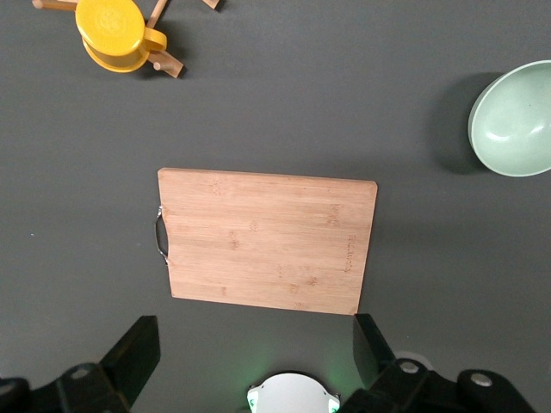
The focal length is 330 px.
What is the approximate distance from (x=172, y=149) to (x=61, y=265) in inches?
12.86

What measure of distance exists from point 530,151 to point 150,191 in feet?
1.797

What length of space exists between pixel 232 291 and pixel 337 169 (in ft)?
0.911

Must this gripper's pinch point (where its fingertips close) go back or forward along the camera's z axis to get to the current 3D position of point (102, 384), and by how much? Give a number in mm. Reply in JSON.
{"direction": "back", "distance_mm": 66}

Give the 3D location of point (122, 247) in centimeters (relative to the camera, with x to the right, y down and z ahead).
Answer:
(-27.3, 6.5, 58.3)

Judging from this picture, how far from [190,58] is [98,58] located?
11.4 centimetres

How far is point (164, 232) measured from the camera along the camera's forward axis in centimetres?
56.1

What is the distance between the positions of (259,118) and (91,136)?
26.5 centimetres

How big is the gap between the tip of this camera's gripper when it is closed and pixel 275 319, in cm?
46.3

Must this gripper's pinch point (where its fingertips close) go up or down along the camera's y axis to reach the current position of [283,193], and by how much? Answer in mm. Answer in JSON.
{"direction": "up", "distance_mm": 88}

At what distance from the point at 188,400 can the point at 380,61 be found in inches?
29.22

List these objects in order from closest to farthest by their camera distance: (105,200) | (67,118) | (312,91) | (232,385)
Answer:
(312,91) → (67,118) → (105,200) → (232,385)

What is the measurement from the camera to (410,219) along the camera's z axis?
20.05 inches

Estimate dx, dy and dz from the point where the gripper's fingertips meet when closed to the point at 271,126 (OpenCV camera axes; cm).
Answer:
(0.1, -18.3, 31.4)

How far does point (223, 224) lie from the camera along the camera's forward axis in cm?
53.3

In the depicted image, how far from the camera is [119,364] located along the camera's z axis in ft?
0.377

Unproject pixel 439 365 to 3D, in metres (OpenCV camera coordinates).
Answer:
(0.297, 0.286, 0.609)

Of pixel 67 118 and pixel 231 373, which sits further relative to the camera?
pixel 231 373

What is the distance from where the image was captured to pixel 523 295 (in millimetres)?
538

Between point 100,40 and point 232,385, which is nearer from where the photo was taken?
point 100,40

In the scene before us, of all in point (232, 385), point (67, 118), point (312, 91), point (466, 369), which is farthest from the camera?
point (232, 385)

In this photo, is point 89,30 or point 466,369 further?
point 466,369

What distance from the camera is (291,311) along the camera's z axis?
59.5 cm

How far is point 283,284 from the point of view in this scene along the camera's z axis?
0.565 metres

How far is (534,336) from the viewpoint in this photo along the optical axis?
1.853ft

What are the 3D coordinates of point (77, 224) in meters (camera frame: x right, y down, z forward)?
(-0.349, 0.026, 0.575)

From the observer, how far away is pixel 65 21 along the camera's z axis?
454 mm
